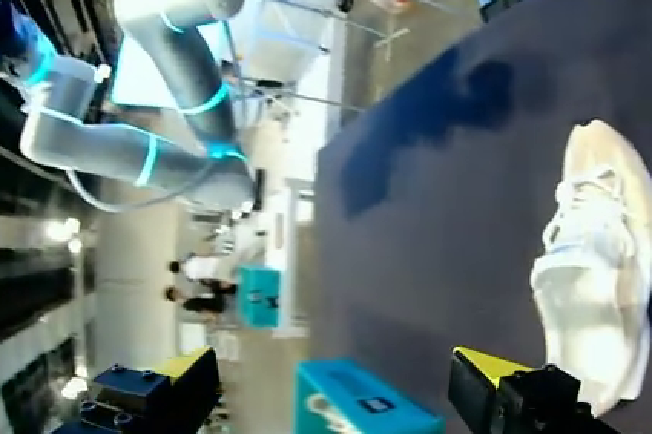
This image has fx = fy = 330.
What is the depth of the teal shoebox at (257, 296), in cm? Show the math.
Real size ≈ 29.3 cm
Edges: (256, 325), (259, 267)
Apparent size = √((259 - 256)² + (325 - 267)²) = 58 px
Depth = focal length · real size / apparent size = 330 · 29.3 / 58 = 166.7 cm
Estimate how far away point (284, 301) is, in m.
1.555
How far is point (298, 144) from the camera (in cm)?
353.2
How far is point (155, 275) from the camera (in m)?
5.757
